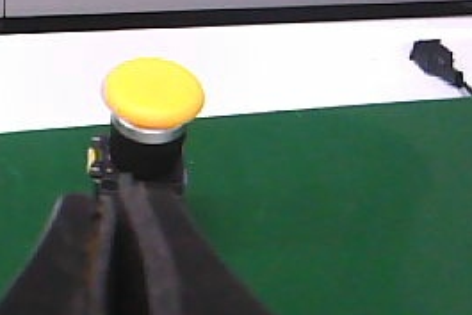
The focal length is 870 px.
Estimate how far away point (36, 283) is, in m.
0.092
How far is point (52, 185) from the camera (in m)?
0.380
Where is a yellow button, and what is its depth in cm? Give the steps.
Pixel: (152, 93)
Edge pixels: (104, 93), (203, 93)
Size in pixels = 203 - 104 = 99 px
Actual size ~ 3.8 cm
Depth = focal length * actual size / size in pixels = 870 * 3.8 / 99 = 33.4 cm
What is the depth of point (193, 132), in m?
0.414
